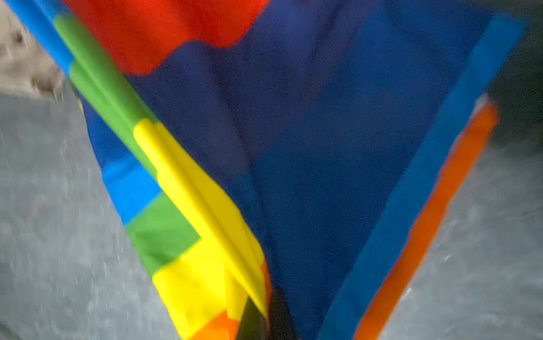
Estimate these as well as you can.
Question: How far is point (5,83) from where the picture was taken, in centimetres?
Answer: 42.0cm

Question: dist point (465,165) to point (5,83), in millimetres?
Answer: 621mm

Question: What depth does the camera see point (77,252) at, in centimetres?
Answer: 37.7cm

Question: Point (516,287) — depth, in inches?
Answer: 8.8in

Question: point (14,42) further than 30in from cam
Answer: Nope

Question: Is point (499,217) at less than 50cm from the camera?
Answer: Yep

